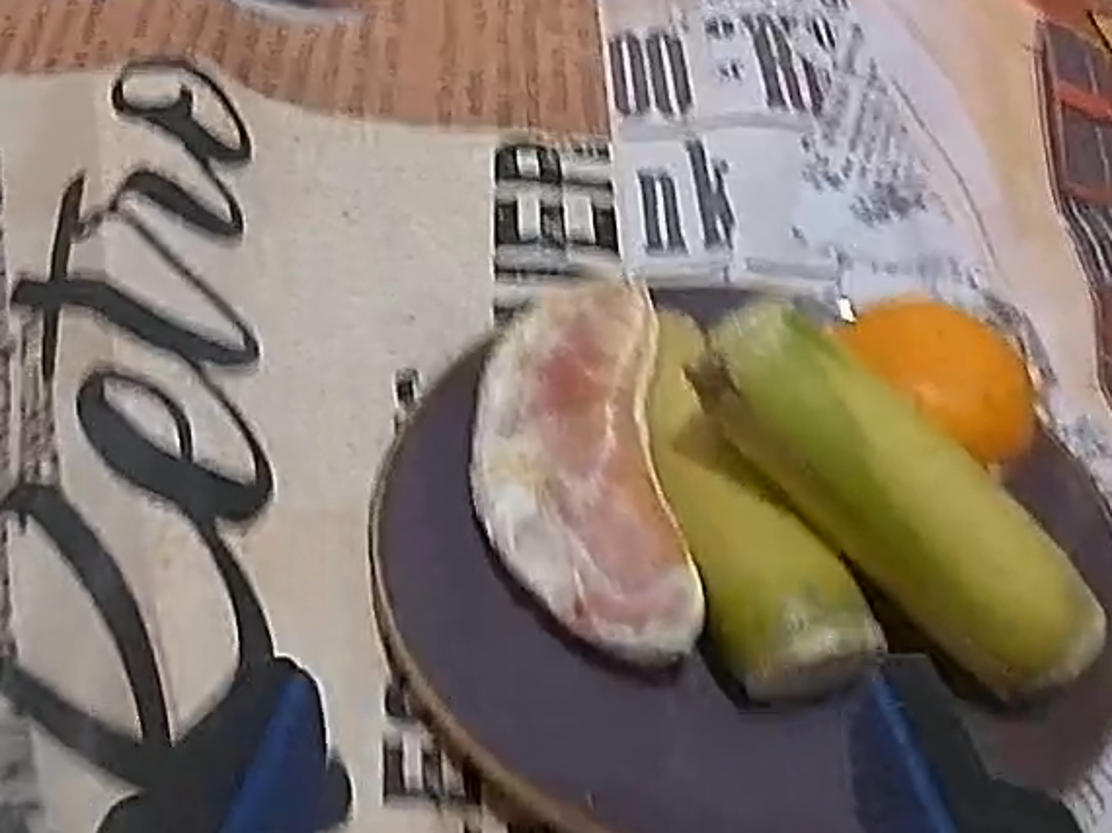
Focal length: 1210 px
### Going from the peeled segment at pixel column 574, row 515 to the dark round plate at pixel column 672, row 779, what are the camera-frame left/right, up/down and forward/back distances? Give it in centimetres.
2.1 cm to the right, then 5.4 cm down, then 2.8 cm back

### Fingers open to 8 cm. Is the peeled segment too wide for them?
no

